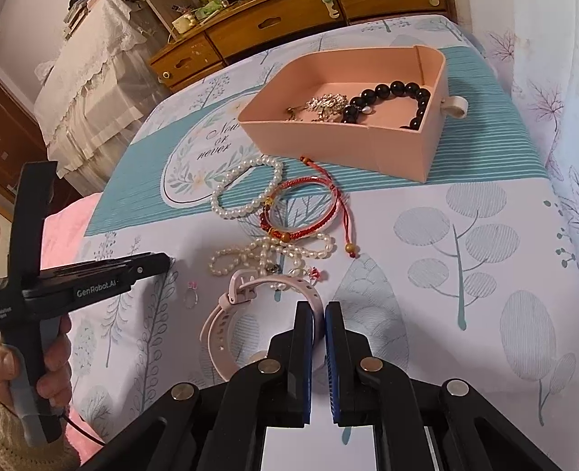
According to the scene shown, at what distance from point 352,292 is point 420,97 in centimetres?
18.6

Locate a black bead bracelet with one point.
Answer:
(394, 97)

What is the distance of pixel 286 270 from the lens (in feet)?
0.653

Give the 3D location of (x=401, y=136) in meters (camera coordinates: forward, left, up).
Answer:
(0.156, -0.069, 0.062)

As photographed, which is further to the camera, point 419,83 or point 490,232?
point 419,83

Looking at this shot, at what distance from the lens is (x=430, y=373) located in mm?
124

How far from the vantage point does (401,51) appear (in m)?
0.212

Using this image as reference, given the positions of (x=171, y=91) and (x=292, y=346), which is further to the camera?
(x=171, y=91)

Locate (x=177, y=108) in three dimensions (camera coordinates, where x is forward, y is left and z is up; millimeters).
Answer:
(512, 242, 268)

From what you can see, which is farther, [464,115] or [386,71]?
[386,71]

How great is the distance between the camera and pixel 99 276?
0.493 ft

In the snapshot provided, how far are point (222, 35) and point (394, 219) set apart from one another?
3.415ft

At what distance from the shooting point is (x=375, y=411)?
0.194ft

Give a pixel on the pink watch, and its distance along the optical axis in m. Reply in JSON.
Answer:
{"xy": [226, 315], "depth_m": 0.146}

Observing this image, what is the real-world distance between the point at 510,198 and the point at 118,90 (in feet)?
4.720

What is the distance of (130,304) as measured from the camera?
0.267 meters

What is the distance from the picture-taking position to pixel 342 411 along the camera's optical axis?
5.9cm

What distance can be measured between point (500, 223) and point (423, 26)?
14.64 inches

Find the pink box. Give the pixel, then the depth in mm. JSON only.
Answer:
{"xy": [348, 144], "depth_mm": 195}

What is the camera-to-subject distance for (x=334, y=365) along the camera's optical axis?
7.6 cm
